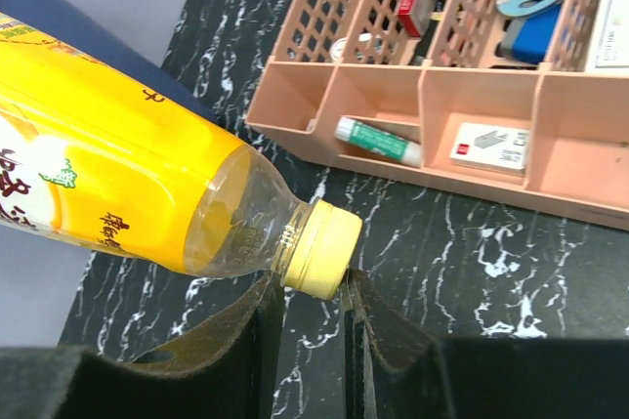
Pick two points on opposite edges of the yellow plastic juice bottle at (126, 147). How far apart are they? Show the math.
Real span ≈ 5.0 cm
Opposite edges: (88, 246), (149, 88)
Span in the image = √((149 - 88)² + (246 - 88)²) = 169 px
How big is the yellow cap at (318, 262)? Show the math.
Real span ≈ 2.9 cm
Opposite edges: (306, 293), (340, 209)
Span in the image = √((340 - 306)² + (293 - 209)²) = 91 px
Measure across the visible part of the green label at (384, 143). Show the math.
Real span ≈ 4.6 cm
Opposite edges: (352, 132), (404, 150)
Span in the image = √((404 - 352)² + (150 - 132)²) = 55 px
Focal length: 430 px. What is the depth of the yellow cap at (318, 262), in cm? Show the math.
Distance = focal length · real span / span in the image = 430 · 2.9 / 91 = 13.7 cm
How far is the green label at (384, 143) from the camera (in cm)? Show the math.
Distance = focal length · real span / span in the image = 430 · 4.6 / 55 = 36.0 cm
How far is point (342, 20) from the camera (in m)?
0.446
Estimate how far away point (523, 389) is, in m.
0.031
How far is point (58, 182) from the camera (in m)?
0.114
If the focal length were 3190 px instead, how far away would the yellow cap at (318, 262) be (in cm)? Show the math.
Distance = focal length · real span / span in the image = 3190 · 2.9 / 91 = 101.7 cm
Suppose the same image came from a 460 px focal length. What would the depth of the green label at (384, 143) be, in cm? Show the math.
Distance = focal length · real span / span in the image = 460 · 4.6 / 55 = 38.5 cm
